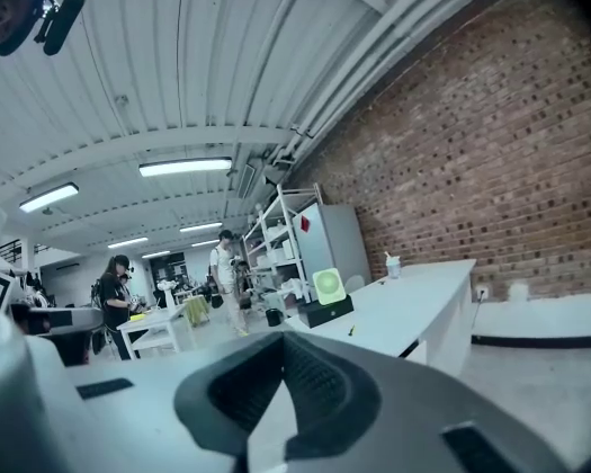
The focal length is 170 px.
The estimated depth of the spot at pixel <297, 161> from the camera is 2.84 meters.
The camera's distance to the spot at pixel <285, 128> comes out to 2.37 meters.
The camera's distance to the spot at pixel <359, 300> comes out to 0.92 meters.
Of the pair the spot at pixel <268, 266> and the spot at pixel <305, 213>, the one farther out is the spot at pixel <268, 266>.
